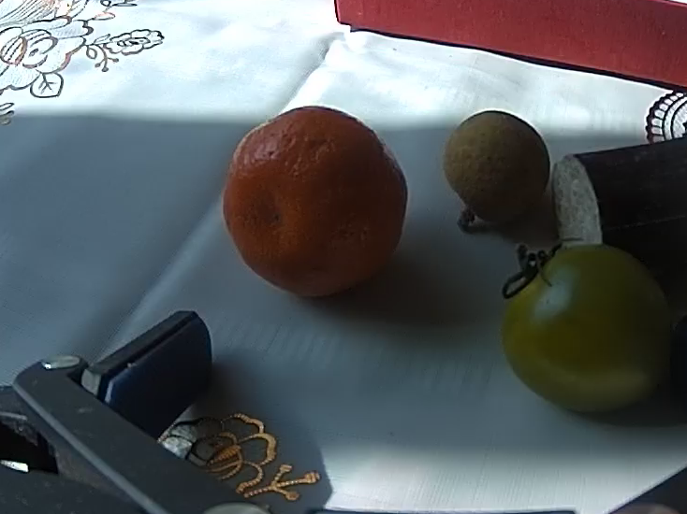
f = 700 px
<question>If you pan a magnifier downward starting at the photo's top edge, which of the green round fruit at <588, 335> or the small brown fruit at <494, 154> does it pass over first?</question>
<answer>The small brown fruit</answer>
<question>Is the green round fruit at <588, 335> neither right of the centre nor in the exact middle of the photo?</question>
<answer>No</answer>
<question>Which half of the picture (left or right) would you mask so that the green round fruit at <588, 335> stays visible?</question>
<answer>Left</answer>
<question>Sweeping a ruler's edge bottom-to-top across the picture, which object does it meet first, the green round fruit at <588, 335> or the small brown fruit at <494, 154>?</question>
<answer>The green round fruit</answer>
